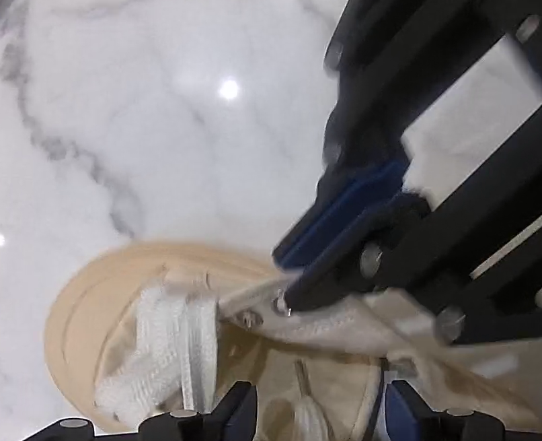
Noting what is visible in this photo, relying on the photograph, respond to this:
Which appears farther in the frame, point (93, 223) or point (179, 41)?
point (179, 41)

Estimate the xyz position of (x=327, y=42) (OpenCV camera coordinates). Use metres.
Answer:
(0.036, -0.121, 0.324)

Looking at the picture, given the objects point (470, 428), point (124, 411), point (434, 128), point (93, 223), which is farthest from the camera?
point (93, 223)

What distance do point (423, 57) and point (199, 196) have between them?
20.9 centimetres

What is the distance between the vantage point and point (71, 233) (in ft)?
1.050

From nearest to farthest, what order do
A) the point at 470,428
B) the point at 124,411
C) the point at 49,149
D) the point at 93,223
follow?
the point at 470,428 → the point at 124,411 → the point at 93,223 → the point at 49,149

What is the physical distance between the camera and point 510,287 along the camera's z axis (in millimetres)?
85

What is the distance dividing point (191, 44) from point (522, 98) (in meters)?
0.235

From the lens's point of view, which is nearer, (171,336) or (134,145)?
(171,336)

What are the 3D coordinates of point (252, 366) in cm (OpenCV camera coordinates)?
(-0.8, 5.5, 18.6)

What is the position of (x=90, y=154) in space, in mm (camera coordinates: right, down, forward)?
(-130, -49, 343)

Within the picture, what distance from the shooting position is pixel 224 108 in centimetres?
32.4

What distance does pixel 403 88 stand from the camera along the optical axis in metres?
0.117

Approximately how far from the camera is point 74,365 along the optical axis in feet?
0.696

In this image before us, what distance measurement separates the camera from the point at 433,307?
0.107 meters

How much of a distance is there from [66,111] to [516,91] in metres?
0.324

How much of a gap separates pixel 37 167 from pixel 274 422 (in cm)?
27.9

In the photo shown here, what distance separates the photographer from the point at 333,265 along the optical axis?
0.136m

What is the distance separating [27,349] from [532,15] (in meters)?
0.325

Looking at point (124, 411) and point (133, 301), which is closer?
point (124, 411)

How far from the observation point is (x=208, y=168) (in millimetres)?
308

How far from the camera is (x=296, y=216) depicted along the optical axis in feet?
0.914

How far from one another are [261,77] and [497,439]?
282 millimetres
